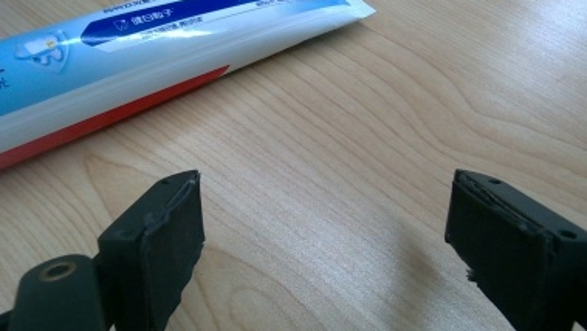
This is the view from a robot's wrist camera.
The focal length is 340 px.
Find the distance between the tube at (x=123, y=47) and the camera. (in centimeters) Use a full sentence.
The z-distance from the camera to the tube at (x=123, y=47) is 11.8 cm.
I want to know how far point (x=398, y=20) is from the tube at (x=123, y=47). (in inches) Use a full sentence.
Measured point to point, point (x=398, y=20) and the tube at (x=123, y=47) are 5.2 in apart.
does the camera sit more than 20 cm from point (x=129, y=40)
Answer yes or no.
no
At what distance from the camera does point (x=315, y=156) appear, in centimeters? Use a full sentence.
The estimated depth of point (x=315, y=156) from the camera is 13.2 cm.
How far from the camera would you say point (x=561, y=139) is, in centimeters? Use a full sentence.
The camera sees point (x=561, y=139) at a depth of 13.9 cm.
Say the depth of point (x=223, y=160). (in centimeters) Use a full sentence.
Along the camera's viewing axis, point (x=223, y=160) is 13.0 cm out.
